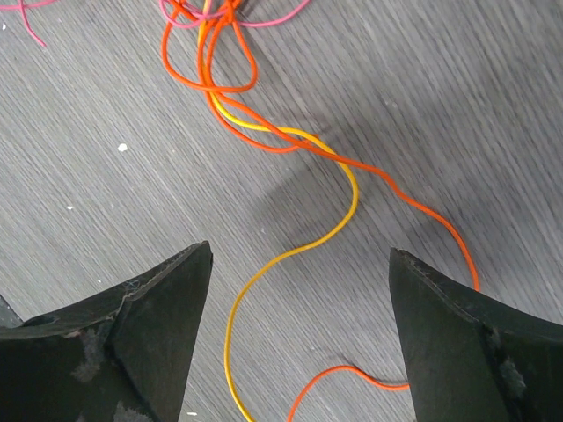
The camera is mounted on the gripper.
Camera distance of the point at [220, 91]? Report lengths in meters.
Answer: 0.153 m
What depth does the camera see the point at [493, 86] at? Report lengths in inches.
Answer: 4.8 in
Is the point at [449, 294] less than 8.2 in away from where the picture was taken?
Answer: yes
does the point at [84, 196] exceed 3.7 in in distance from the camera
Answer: yes
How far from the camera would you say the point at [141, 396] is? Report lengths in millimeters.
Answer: 92 mm
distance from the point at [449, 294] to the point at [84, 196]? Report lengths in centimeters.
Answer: 20.0 cm
